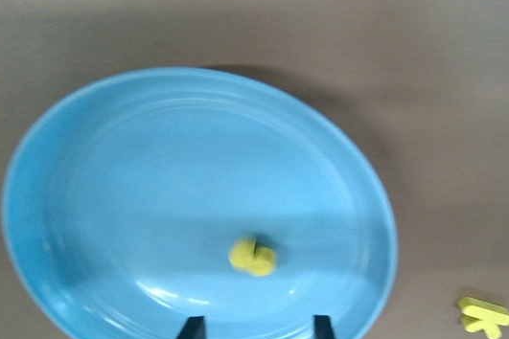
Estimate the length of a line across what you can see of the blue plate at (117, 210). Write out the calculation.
True size ≈ 19.1 cm
Edges: (7, 175), (394, 279)
Size in the image = √((394 - 7)² + (279 - 175)²) = 401 px
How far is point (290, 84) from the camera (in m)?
0.17
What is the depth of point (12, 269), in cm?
22.5
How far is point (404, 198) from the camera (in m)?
0.20
